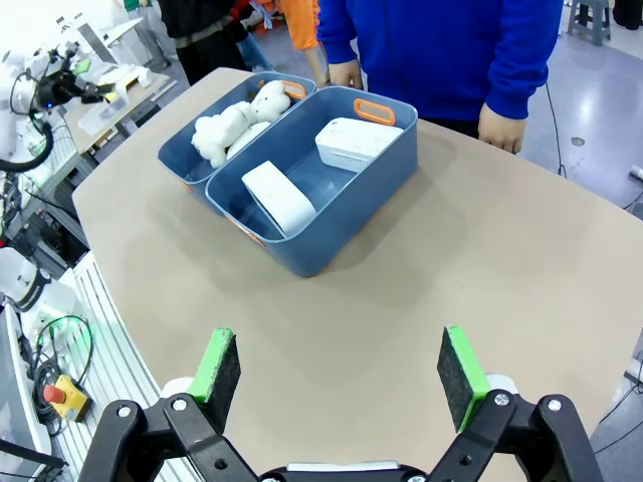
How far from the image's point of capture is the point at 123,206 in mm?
731

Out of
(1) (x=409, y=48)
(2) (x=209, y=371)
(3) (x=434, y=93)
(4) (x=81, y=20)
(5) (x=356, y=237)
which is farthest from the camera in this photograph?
(4) (x=81, y=20)

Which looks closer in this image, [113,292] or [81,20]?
[113,292]

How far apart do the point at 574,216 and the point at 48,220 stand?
8.915 ft

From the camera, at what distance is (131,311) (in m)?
0.543

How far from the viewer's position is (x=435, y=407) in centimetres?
34.3

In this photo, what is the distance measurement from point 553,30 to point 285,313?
1.900 ft

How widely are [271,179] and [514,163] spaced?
36.1 cm

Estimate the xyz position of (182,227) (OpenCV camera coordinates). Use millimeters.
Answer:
(-252, -36, 620)

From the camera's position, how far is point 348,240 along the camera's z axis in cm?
48.4

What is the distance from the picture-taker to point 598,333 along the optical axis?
1.052 ft

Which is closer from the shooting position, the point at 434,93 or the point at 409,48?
the point at 409,48

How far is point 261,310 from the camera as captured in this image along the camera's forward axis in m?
0.474

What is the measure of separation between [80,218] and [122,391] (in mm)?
440

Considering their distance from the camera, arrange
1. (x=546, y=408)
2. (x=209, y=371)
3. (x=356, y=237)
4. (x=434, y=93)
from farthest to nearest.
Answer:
(x=434, y=93) → (x=356, y=237) → (x=209, y=371) → (x=546, y=408)

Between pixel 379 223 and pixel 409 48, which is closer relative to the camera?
pixel 379 223

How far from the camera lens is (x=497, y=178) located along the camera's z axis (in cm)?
48.2

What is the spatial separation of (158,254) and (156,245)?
0.083 feet

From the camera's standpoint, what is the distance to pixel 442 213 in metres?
0.478

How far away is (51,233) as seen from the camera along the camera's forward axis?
187.7 centimetres

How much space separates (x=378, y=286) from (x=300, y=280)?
0.105 m

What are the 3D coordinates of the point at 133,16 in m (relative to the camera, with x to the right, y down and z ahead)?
(-2.115, -2.582, 3.085)

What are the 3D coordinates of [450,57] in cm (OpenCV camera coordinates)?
(22.4, -33.3, 55.1)
